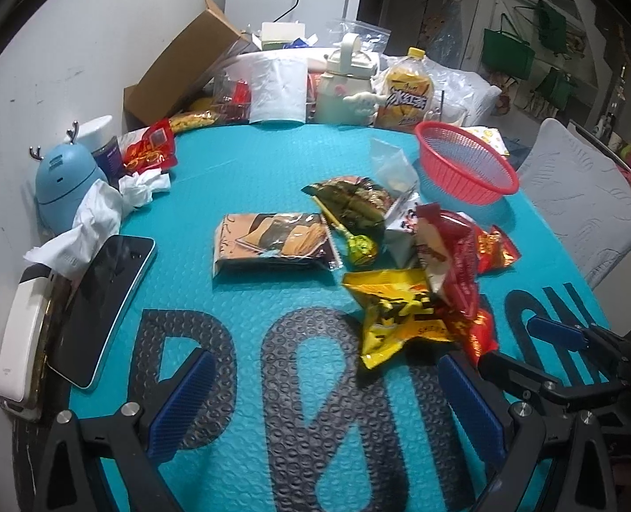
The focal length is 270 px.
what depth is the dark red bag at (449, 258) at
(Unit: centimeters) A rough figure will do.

18

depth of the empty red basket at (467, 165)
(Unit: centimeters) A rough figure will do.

40

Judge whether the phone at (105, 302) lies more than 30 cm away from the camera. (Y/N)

N

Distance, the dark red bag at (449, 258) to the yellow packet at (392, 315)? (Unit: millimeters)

61

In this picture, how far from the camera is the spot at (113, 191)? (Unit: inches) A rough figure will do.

9

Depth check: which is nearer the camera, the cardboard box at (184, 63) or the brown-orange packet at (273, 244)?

brown-orange packet

